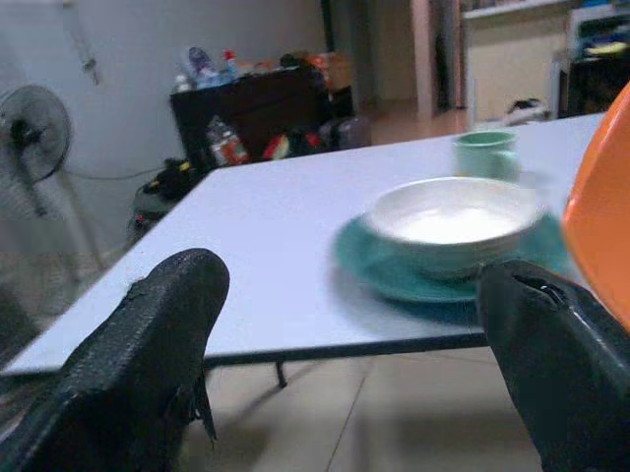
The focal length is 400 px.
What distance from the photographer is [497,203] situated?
15.90 inches

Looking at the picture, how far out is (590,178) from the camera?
0.662 feet

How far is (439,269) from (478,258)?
0.036 metres

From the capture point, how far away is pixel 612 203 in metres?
0.202

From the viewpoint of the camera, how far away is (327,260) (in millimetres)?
469

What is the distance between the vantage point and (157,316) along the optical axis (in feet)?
0.220

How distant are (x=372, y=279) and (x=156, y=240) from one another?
1.279 ft

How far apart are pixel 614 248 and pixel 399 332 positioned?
0.579ft

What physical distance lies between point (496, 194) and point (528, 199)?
34mm

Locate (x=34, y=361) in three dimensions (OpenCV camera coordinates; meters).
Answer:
(-0.275, 0.121, 0.392)

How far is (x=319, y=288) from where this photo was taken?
0.420 metres

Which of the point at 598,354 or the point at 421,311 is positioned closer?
the point at 598,354

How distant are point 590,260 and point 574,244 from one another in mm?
11

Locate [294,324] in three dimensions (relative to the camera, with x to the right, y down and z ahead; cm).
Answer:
(-2.1, 8.1, 37.7)

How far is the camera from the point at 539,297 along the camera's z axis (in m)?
0.076

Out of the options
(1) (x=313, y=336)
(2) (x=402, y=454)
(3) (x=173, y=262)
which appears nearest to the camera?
(3) (x=173, y=262)

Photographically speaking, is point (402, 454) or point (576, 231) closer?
point (576, 231)

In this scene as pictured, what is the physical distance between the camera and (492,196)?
1.349ft

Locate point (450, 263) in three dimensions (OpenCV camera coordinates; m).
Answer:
(0.115, 0.022, 0.349)

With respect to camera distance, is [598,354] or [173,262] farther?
[173,262]

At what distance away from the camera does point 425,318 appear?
34.8cm

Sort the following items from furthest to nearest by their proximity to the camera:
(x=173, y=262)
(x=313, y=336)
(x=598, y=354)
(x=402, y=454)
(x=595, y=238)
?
(x=402, y=454) > (x=313, y=336) > (x=595, y=238) > (x=173, y=262) > (x=598, y=354)
